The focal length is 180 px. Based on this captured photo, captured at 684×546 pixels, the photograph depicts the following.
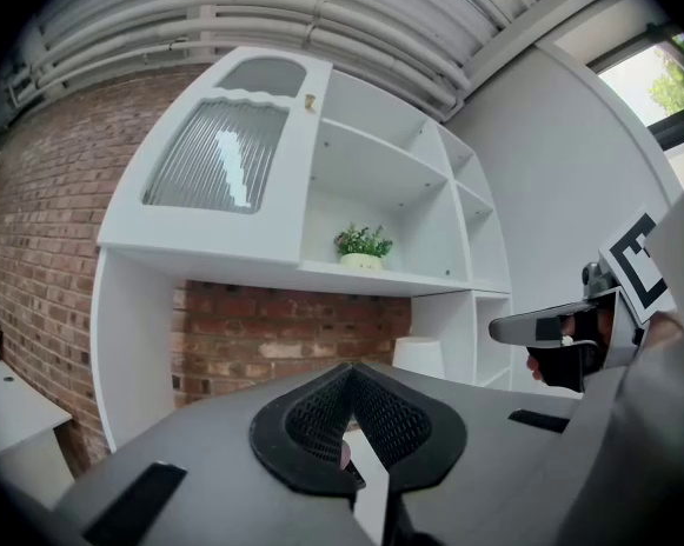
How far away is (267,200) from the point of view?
0.217 metres

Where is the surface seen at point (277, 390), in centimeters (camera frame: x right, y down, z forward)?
(-3.2, 5.7, 7.4)

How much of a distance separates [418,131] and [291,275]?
0.730 metres

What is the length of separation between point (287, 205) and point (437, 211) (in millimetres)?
446

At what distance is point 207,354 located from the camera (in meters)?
0.397

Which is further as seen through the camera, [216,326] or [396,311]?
[396,311]

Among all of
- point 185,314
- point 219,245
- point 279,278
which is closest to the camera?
point 219,245

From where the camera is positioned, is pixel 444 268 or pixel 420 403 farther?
pixel 444 268

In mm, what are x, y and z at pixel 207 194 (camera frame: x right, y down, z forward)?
(-179, -104, 195)

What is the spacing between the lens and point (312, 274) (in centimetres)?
26.2

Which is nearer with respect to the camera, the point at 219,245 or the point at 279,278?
the point at 219,245

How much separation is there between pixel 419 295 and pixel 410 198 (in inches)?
12.79

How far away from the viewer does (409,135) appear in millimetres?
586

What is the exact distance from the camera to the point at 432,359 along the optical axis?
359mm

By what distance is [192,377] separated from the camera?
1.201 feet

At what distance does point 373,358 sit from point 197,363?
0.542 m

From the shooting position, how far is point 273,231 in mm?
212

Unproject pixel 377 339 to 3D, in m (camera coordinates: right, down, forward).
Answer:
(0.122, 0.231, 0.589)

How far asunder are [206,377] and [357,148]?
712 mm

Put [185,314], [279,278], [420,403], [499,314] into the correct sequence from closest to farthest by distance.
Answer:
[420,403] → [279,278] → [185,314] → [499,314]

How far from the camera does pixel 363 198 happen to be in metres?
0.569

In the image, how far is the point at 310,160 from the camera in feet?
0.823

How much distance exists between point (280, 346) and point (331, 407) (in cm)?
45.0
